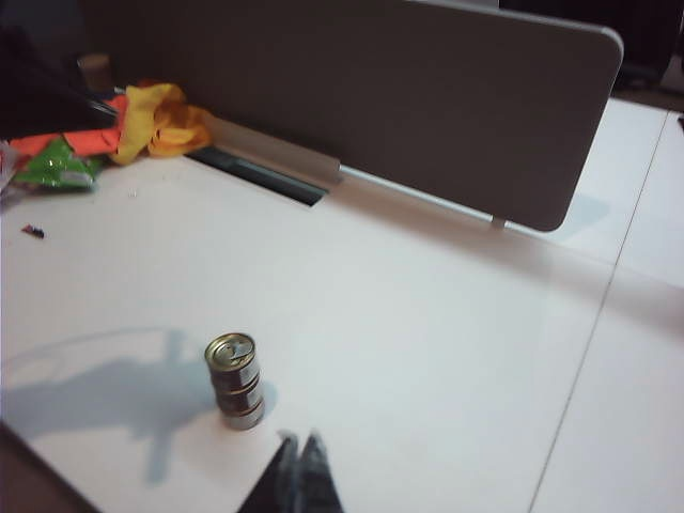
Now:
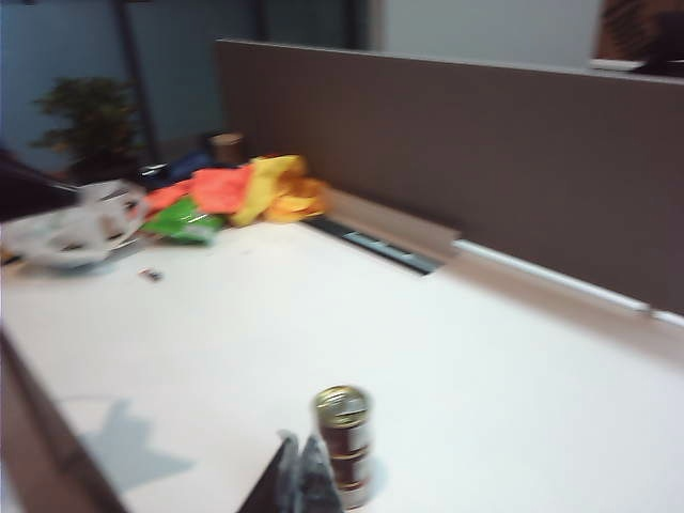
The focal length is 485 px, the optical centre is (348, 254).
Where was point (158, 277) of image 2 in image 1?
[41, 233]
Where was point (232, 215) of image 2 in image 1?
[110, 155]
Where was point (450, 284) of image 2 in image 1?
[334, 212]
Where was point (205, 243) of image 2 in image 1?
[85, 188]
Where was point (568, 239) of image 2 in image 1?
[432, 165]
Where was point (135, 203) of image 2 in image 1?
[2, 151]
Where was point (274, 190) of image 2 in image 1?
[152, 123]
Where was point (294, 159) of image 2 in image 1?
[170, 89]
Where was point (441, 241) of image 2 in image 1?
[325, 168]
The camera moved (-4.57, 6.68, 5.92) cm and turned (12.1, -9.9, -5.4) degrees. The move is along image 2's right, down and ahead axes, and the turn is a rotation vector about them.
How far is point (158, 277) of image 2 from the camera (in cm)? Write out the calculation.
Match in image 1: (41, 233)
Lens distortion: small
Without the rotation = (41, 233) rotated by (-12.1, 9.9, 5.4) degrees = (145, 311)
Disparity in y = 311 - 277 = 34 px
Pixels from centre = 311 - 254 = 57 px
Depth = (focal length * move down - pixels from centre * move ahead) / disparity = (485 * 6.68 - 57 * 5.92) / 34 = (3239.8 - 337.44) / 34 = 2902.36 / 34 = 85.4 cm
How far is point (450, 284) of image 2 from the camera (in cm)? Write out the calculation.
Match in image 1: (334, 212)
Lens distortion: small
Without the rotation = (334, 212) rotated by (-12.1, 9.9, 5.4) degrees = (418, 318)
Disparity in y = 318 - 284 = 34 px
Pixels from centre = 318 - 254 = 64 px
Depth = (focal length * move down - pixels from centre * move ahead) / disparity = (485 * 6.68 - 64 * 5.92) / 34 = (3239.8 - 378.88) / 34 = 2860.92 / 34 = 84.1 cm
